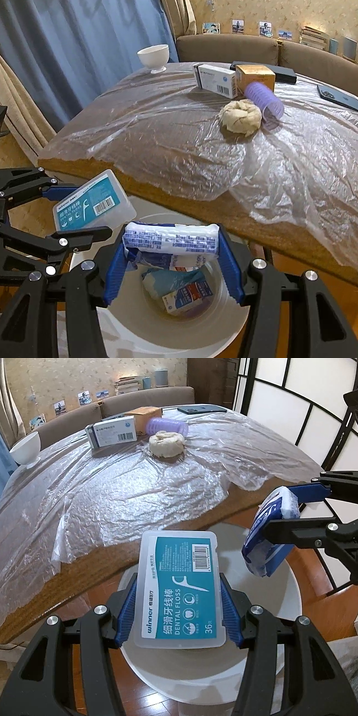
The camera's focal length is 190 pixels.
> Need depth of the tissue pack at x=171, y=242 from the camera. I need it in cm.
10.2 cm
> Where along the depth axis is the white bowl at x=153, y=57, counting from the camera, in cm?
38.8 cm
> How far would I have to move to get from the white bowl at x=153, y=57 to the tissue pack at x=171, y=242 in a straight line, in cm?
44.6 cm
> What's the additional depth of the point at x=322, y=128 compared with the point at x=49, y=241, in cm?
10.4 cm
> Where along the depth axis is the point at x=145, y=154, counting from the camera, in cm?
23.3 cm
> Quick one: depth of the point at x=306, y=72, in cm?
101.6 cm
